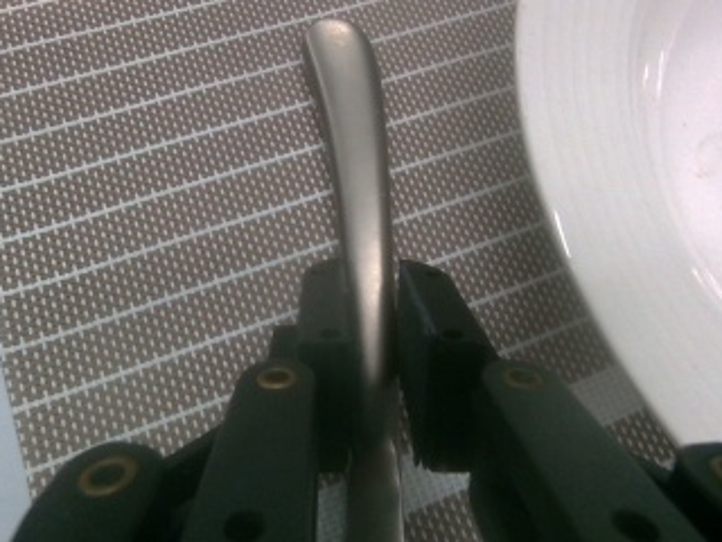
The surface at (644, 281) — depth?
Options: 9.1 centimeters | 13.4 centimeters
9.1 centimeters
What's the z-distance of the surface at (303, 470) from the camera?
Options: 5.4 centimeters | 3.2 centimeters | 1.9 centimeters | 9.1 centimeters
5.4 centimeters
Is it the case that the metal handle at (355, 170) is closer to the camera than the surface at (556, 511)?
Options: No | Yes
No
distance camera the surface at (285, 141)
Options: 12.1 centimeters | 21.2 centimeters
12.1 centimeters
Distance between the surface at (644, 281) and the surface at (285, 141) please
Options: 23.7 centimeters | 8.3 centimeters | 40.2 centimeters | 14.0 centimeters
8.3 centimeters
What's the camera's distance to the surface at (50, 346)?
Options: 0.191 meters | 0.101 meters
0.101 meters
